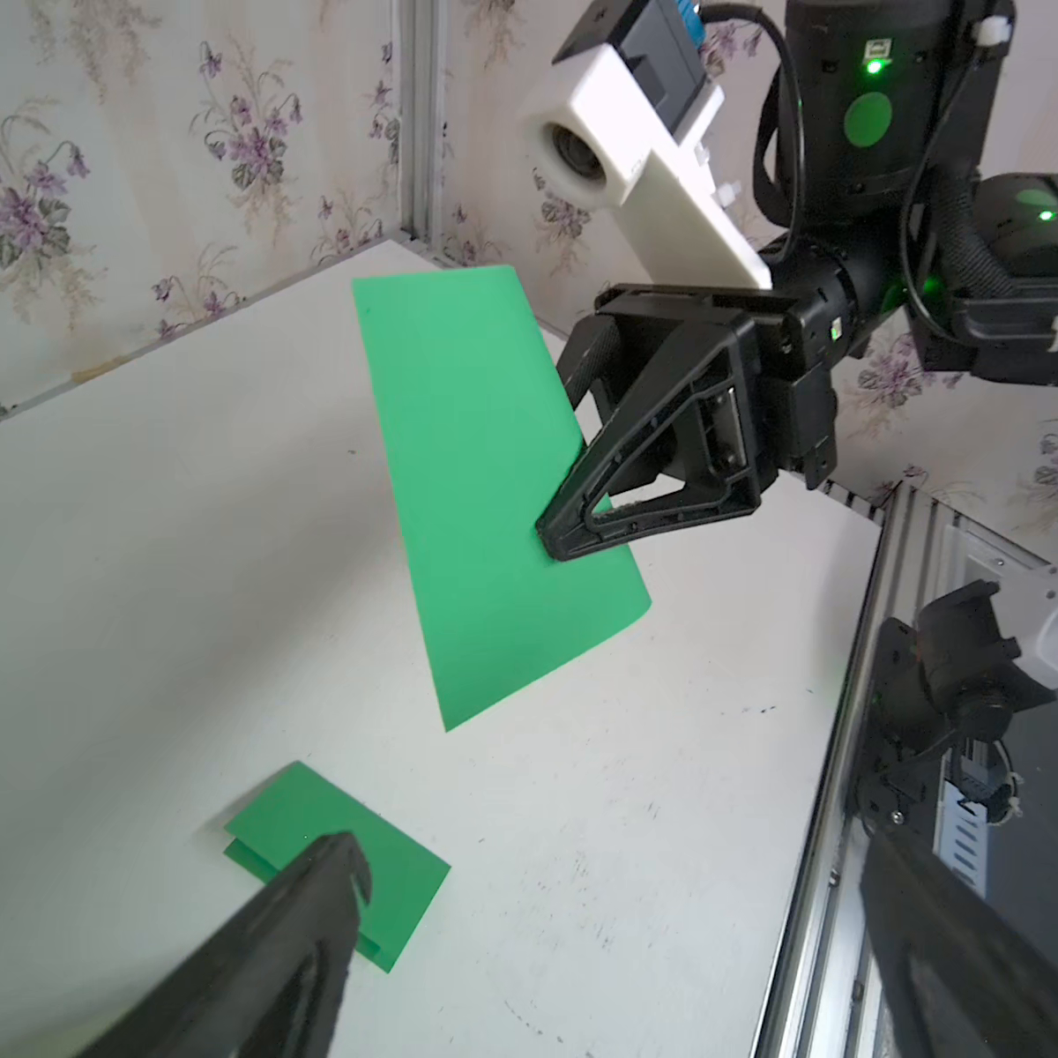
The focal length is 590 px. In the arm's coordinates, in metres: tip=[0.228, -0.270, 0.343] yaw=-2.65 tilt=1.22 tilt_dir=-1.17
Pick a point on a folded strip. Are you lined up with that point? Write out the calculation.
Folded strip: pixel (404, 880)
Spot straight below the gripper: (468, 1025)
Offset right in the image ≈ -0.050 m
Offset up in the image ≈ 0.065 m
Image right, in the arm's axes = (cos(yaw), sin(yaw)) = (cos(-2.65), sin(-2.65)) = (-0.882, -0.472)
Image up, in the arm's axes = (-sin(yaw), cos(yaw)) = (0.472, -0.882)
Move = offset right × image right + offset up × image up = -0.050 × (-0.882, -0.472) + 0.065 × (0.472, -0.882) = (0.075, -0.034) m
Goal = tip + move = (0.228, -0.270) + (0.075, -0.034) = (0.303, -0.304) m
Distance to move = √(0.075² + (-0.034)²) = 0.082 m
Lined up (within 0.02 m)? 0.082 ≥ 0.02, so no
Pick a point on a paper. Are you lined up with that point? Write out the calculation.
Paper: pixel (479, 439)
Spot straight below the gripper: (468, 1025)
Offset right in the image ≈ -0.036 m
Offset up in the image ≈ 0.103 m
Image right, in the arm's axes = (cos(yaw), sin(yaw)) = (cos(-2.65), sin(-2.65)) = (-0.882, -0.472)
Image up, in the arm's axes = (-sin(yaw), cos(yaw)) = (0.472, -0.882)
Move = offset right × image right + offset up × image up = -0.036 × (-0.882, -0.472) + 0.103 × (0.472, -0.882) = (0.080, -0.074) m
Goal = tip + move = (0.228, -0.270) + (0.080, -0.074) = (0.308, -0.344) m
Distance to move = √(0.080² + (-0.074)²) = 0.109 m
Lined up (within 0.02 m)? 0.109 ≥ 0.02, so no
